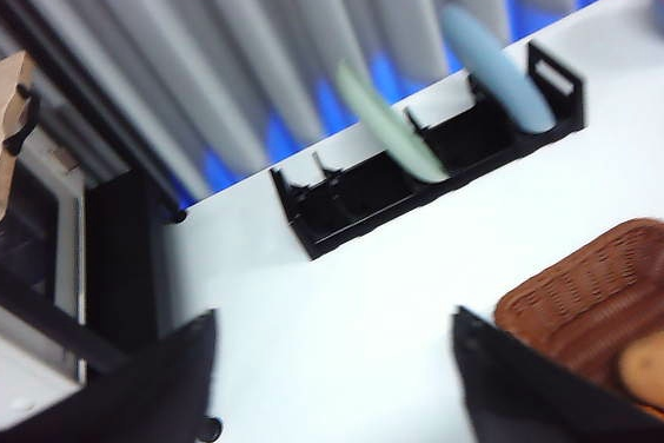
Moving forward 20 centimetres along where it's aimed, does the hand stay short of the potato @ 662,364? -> yes
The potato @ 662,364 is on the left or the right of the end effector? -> right
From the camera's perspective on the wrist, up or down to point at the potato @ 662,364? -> down
